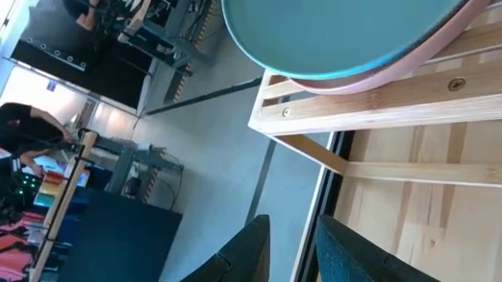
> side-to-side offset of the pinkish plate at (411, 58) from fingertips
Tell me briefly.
About 7.4 cm to the right, I think.
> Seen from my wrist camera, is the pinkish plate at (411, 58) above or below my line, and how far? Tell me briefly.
A correction of 5.8 cm up.
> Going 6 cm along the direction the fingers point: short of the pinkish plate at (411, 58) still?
Yes.
